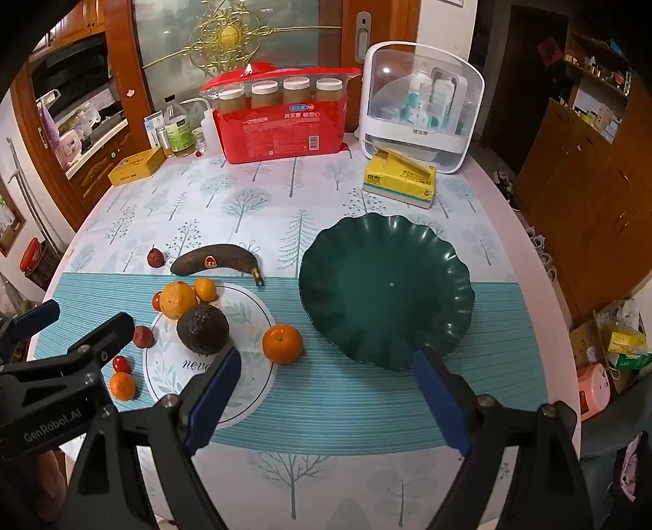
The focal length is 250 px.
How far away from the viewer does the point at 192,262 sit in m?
0.327

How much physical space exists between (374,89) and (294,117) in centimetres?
17.5

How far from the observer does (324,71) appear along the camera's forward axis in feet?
1.212

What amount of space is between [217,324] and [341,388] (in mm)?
156

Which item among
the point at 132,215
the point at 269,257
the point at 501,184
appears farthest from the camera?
the point at 501,184

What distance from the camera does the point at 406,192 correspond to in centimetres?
41.8

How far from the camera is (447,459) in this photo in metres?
0.207

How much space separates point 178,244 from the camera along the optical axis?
1.244 ft

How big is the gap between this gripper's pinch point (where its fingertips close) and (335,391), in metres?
0.158

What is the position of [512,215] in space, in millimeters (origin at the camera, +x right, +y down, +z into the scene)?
(431, -152, 445)

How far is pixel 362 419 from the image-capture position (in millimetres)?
242

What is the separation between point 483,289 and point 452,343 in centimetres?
13.3

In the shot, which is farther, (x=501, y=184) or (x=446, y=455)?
(x=501, y=184)

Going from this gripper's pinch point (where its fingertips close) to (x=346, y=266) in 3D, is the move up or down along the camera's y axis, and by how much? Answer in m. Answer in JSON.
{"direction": "up", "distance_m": 0.057}

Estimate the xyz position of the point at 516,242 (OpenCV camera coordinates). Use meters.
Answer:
(0.388, -0.078, 0.396)

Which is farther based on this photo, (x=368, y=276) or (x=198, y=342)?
(x=368, y=276)

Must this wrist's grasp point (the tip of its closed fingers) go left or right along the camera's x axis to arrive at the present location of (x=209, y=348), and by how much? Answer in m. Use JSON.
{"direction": "left", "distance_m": 0.132}

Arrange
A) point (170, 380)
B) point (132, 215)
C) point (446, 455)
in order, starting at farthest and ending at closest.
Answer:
point (132, 215) > point (170, 380) > point (446, 455)

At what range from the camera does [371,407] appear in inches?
9.81

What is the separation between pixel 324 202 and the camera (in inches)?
17.09

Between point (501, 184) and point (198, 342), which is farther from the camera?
point (501, 184)

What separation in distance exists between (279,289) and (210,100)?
0.418 meters

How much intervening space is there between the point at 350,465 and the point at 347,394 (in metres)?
0.084

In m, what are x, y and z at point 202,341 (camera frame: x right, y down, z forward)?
(-0.137, 0.067, 0.246)

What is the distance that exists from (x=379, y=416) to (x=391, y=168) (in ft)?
1.296

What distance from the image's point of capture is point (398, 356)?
26.5 centimetres

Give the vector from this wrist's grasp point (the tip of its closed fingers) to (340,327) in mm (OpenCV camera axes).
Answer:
(15, 19, 161)
